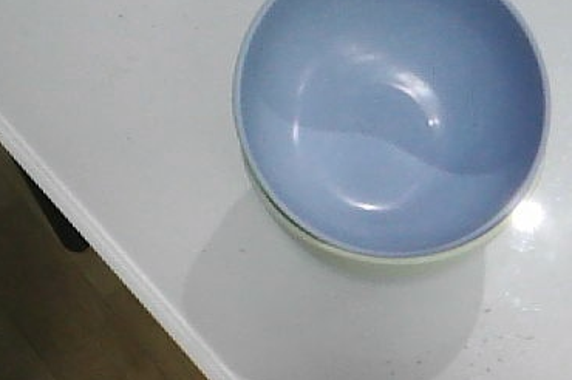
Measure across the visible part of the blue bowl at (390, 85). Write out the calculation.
Physical size ≈ 13.4 cm
Edges: (234, 104), (546, 104)
Apparent size = 546 − 234 = 312 px
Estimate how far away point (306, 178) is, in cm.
36.4
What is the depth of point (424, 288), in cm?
37.0
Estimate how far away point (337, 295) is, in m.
0.369
